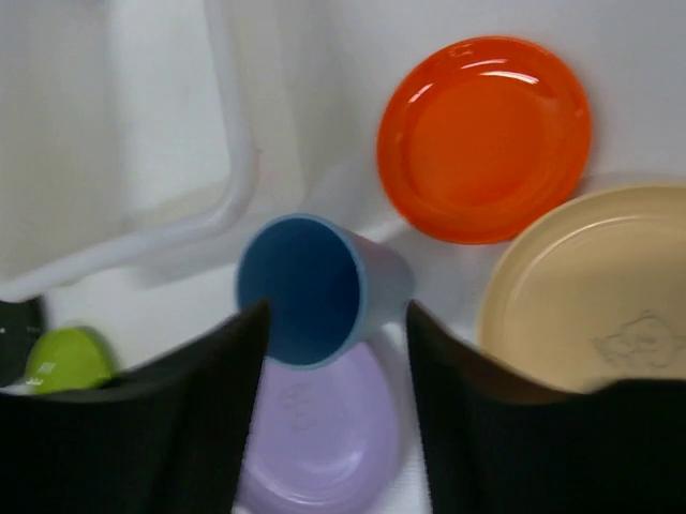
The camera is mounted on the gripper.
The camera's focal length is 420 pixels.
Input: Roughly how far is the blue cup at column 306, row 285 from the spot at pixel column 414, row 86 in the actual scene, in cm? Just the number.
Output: 17.4
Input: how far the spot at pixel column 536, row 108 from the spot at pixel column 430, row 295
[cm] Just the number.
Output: 15.5
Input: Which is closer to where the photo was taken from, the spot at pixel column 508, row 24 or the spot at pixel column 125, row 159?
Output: spot at pixel column 508, row 24
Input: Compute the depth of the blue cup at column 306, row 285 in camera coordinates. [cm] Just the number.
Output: 29.8
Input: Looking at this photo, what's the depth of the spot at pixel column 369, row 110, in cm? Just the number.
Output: 35.7
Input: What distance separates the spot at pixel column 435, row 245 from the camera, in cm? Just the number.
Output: 32.9
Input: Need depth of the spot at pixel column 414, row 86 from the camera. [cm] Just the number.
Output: 32.3
